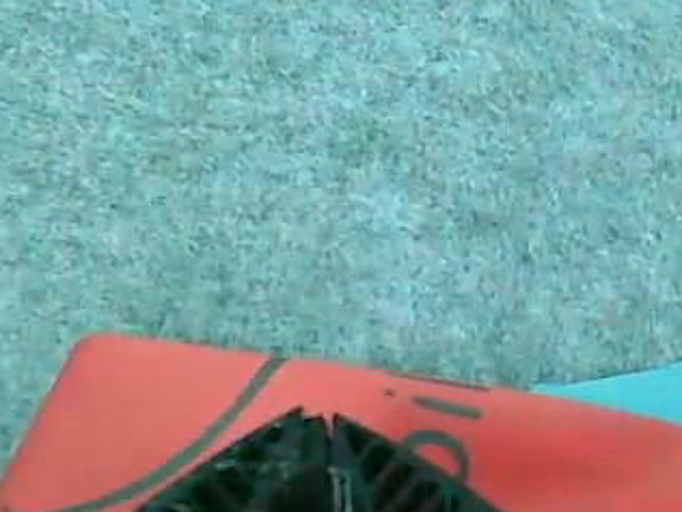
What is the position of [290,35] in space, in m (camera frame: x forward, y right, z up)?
(0.233, -0.012, 0.051)

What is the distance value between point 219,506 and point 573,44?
6.71 inches

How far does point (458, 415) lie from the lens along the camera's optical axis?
156 mm

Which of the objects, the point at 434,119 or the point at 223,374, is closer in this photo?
the point at 223,374

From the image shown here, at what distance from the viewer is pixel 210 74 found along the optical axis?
22.5 centimetres

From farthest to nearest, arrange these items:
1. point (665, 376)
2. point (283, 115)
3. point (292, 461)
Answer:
point (283, 115), point (665, 376), point (292, 461)

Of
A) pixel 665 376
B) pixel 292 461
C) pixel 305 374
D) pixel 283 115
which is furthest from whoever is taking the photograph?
pixel 283 115

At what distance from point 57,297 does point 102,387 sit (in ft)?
0.113

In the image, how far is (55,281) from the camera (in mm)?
199

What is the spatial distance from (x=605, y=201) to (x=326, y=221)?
66 mm

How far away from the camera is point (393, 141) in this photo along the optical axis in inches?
8.83

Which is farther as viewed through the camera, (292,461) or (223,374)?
(223,374)

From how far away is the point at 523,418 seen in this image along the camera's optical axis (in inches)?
6.09

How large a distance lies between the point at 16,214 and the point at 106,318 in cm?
2.9

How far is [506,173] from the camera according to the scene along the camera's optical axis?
8.84 inches

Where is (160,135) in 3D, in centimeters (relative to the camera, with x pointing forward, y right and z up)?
(21.7, -3.9, 2.6)

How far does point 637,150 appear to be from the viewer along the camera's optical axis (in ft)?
0.767

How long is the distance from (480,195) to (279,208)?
4.5 cm

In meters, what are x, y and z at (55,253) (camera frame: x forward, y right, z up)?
(0.202, -0.057, 0.000)

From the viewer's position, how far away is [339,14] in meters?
0.238

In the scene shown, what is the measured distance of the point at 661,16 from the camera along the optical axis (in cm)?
25.3

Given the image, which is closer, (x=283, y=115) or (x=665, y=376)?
(x=665, y=376)

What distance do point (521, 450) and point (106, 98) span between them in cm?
12.2
